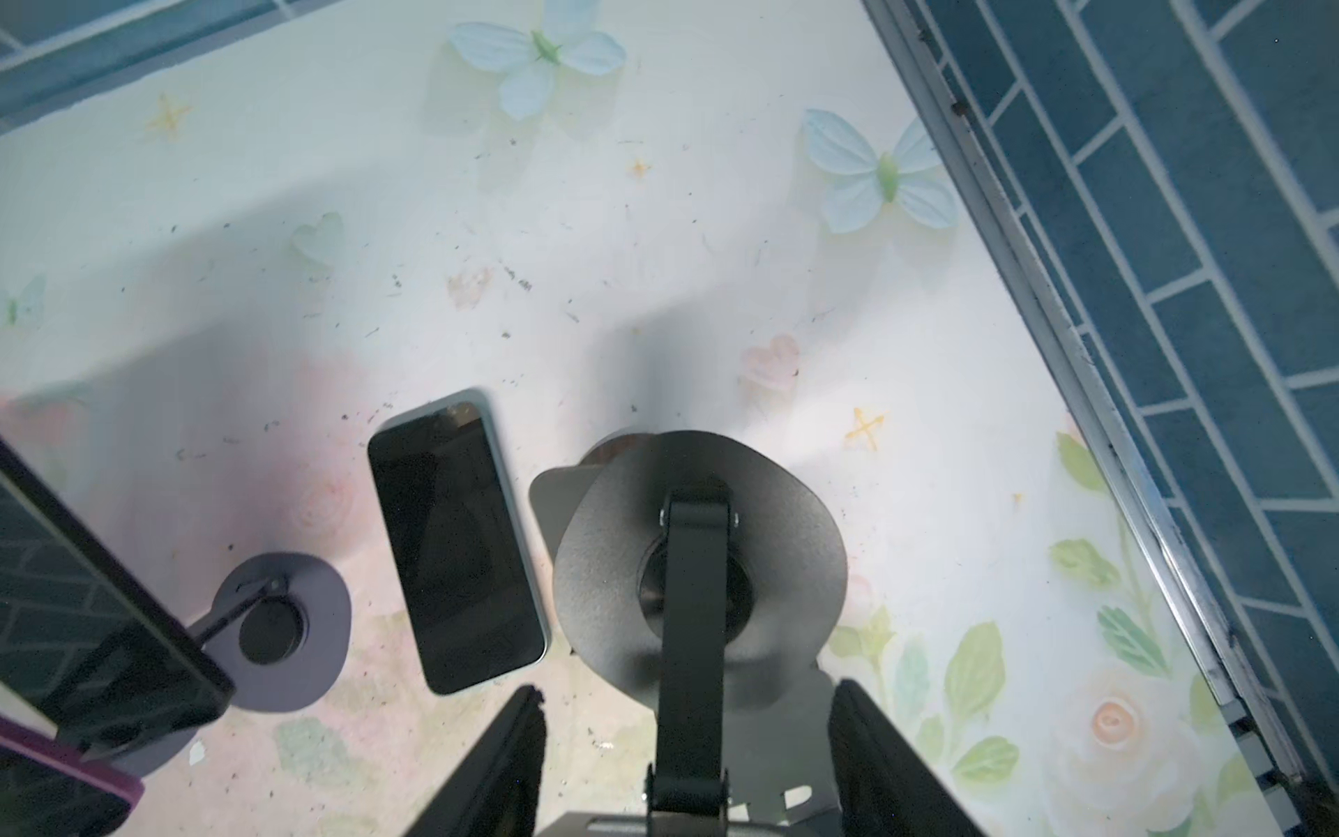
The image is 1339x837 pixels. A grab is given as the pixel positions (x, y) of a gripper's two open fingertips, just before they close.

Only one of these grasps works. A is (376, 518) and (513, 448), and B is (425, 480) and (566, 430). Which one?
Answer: A

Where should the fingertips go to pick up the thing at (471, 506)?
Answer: [[388, 572], [535, 518]]

